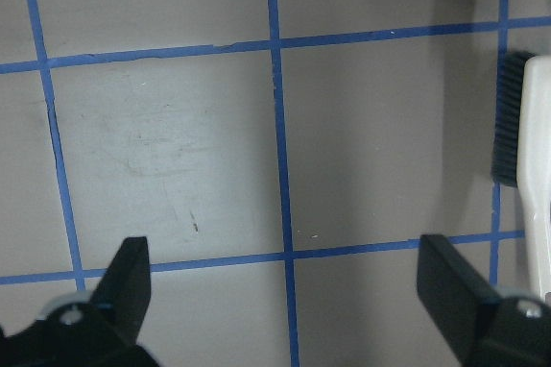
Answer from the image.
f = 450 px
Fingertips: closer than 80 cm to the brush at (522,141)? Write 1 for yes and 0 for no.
1
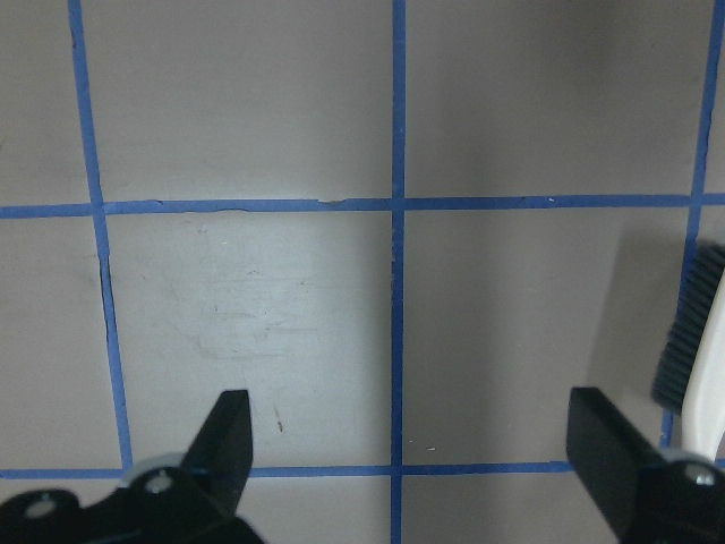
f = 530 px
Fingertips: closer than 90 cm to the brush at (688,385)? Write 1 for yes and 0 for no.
1
